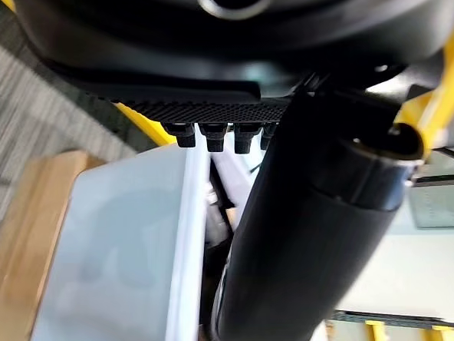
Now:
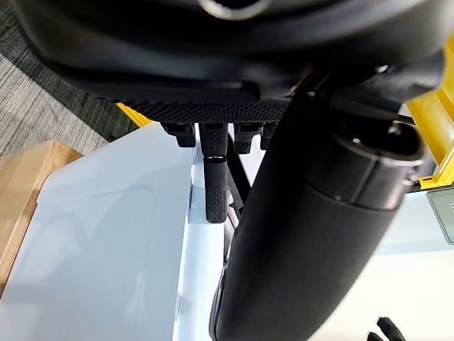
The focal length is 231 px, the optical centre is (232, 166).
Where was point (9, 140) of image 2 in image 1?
[36, 141]
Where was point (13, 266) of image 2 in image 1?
[60, 245]
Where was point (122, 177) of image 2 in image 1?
[136, 192]
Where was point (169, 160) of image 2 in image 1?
[168, 186]
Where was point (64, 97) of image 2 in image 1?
[77, 99]
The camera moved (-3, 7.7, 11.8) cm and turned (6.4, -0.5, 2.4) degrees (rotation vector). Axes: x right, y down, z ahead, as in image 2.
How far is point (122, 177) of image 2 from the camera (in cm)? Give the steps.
Same point in image 1: (136, 192)
Lens distortion: small
Corrected for the turn = (136, 192) rotated by (-6.4, 0.5, -2.4) degrees = (138, 222)
Parallax in y = 222 - 177 = 45 px
Pixels from centre = 222 - 166 = 56 px
Depth = (focal length * move down - pixels from centre * move ahead) / parallax = (231 * 7.7 - 56 * 11.8) / 45 = (1778.7 - 660.8) / 45 = 1117.9 / 45 = 24.8 cm
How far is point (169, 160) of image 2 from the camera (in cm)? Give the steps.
Same point in image 1: (168, 186)
Lens distortion: small
Corrected for the turn = (168, 186) rotated by (-6.4, 0.5, -2.4) degrees = (171, 215)
Parallax in y = 215 - 160 = 55 px
Pixels from centre = 215 - 166 = 49 px
Depth = (focal length * move down - pixels from centre * move ahead) / parallax = (231 * 7.7 - 49 * 11.8) / 55 = (1778.7 - 578.2) / 55 = 1200.5 / 55 = 21.8 cm
